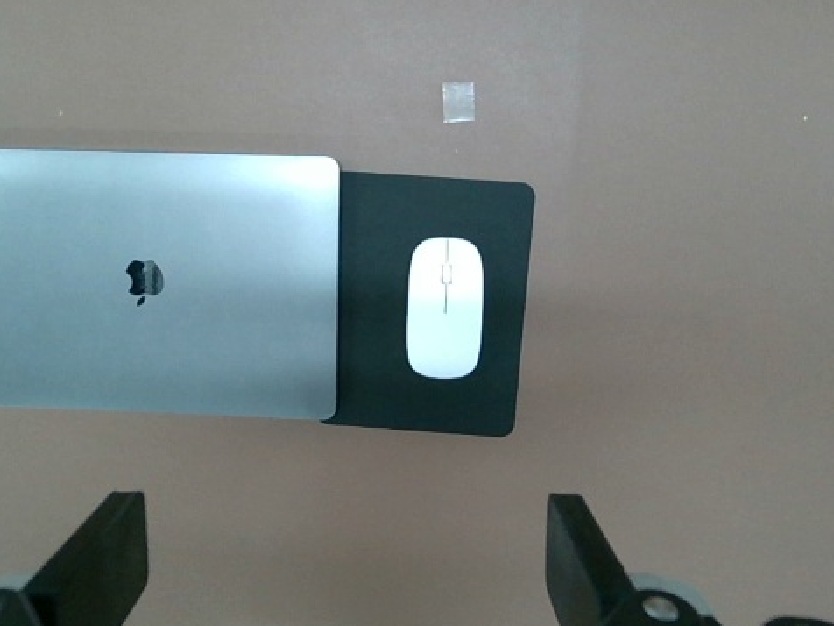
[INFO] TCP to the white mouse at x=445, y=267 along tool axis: 371 millimetres.
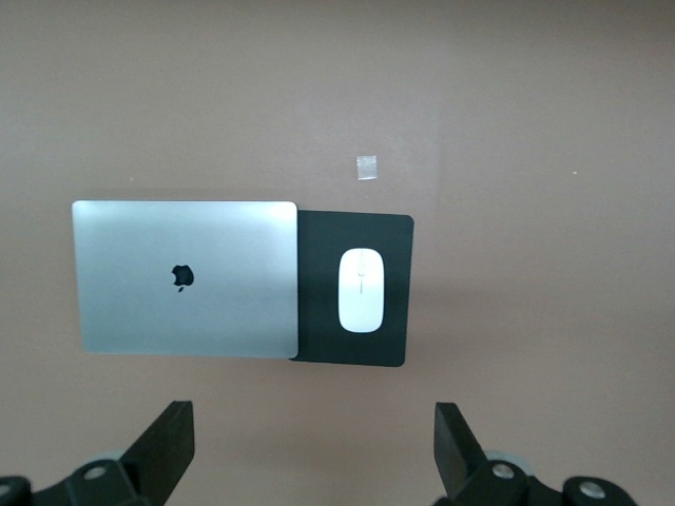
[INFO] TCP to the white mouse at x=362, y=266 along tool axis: 377 millimetres.
